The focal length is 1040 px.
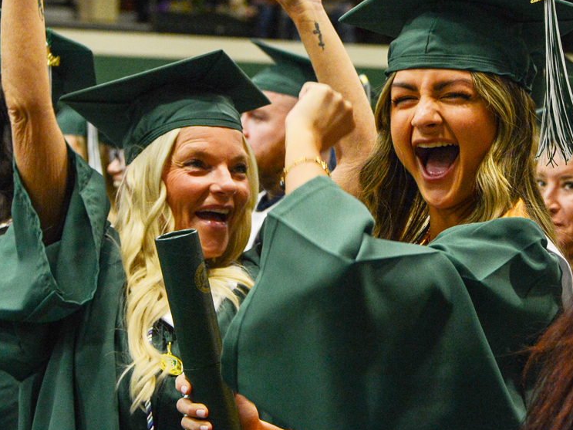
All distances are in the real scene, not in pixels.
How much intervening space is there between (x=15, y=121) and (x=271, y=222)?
3.36 feet

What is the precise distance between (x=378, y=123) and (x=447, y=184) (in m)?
0.29

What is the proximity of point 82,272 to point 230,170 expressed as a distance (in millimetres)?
517

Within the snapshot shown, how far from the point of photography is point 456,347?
1.62 meters

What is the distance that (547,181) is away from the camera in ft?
12.2

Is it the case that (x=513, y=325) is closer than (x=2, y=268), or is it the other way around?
(x=513, y=325)

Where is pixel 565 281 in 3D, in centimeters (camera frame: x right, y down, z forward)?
(55, 13, 201)

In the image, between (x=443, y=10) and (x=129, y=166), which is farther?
(x=129, y=166)

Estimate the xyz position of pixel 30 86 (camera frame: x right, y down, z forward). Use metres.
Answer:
(-0.59, -0.30, 2.46)

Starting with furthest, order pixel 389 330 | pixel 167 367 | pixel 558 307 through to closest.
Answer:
1. pixel 167 367
2. pixel 558 307
3. pixel 389 330

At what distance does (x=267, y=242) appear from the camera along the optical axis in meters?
1.68

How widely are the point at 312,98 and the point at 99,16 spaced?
10012 millimetres

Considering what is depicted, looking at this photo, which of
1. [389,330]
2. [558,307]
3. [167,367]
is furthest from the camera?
[167,367]

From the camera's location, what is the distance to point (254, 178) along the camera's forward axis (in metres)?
2.91

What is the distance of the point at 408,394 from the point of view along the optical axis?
5.30 ft

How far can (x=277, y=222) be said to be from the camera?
168cm

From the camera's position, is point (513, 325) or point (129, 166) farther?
point (129, 166)

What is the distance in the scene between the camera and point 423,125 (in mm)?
2076

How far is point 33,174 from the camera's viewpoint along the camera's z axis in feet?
8.21

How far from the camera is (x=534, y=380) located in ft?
6.15

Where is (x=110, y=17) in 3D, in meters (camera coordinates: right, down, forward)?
(-1.91, -2.16, 11.56)

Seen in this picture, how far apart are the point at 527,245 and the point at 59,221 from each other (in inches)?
48.5

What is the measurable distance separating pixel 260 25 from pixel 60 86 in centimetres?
828
